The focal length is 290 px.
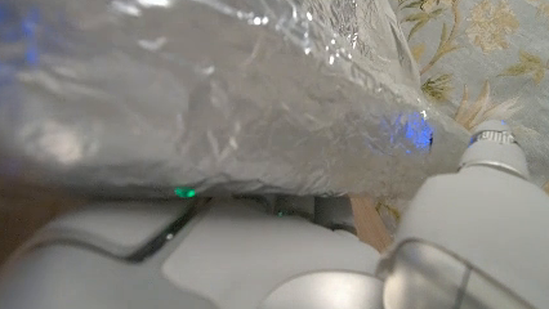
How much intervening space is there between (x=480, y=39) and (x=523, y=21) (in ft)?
0.198

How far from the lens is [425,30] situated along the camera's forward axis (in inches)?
19.84

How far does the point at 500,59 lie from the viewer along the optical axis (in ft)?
1.290

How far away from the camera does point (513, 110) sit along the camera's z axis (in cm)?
36.8

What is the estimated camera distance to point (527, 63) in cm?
36.5

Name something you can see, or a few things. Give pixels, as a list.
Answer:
- foil [159, 62]

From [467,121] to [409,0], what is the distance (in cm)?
28.1

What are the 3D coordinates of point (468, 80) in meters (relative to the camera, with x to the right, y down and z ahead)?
(0.319, -0.113, 0.424)

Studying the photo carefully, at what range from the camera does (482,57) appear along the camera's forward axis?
1.360 ft

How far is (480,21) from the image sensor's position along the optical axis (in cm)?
42.8

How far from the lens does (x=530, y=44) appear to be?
0.367 metres

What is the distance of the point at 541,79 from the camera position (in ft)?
1.143

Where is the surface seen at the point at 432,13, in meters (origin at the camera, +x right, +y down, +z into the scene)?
(0.301, -0.248, 0.500)

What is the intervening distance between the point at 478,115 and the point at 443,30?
0.551ft
